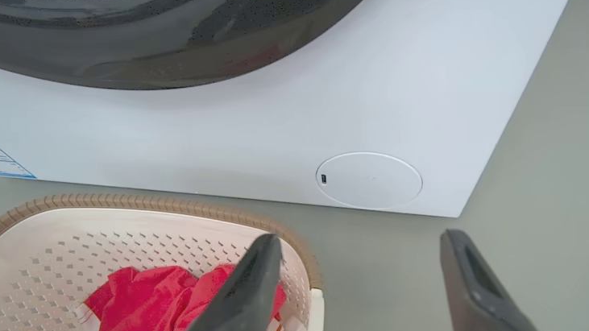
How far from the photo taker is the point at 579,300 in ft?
1.201

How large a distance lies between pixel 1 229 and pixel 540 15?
0.438 meters

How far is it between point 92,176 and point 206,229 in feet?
0.651

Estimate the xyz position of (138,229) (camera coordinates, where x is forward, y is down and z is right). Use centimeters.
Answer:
(39.6, 6.1, -14.5)

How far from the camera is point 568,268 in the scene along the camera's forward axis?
38.3cm

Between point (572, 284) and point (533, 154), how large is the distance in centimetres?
16.1

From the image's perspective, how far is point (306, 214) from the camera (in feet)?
1.524

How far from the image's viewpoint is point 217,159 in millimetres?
414

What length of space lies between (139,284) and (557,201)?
1.540 ft

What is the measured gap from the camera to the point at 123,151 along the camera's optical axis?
1.393 ft

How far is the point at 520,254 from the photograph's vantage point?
0.399 metres

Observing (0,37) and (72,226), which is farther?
(72,226)

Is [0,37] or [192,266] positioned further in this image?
[192,266]

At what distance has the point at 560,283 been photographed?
37.7cm

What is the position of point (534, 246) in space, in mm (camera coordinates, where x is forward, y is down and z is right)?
(401, 90, 263)

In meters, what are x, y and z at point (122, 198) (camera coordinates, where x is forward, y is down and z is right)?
(0.371, 0.030, -0.149)

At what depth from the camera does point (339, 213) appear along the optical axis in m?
0.454

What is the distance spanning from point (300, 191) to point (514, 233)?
0.801ft

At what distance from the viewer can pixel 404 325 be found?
0.383m

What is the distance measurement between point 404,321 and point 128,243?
287 mm
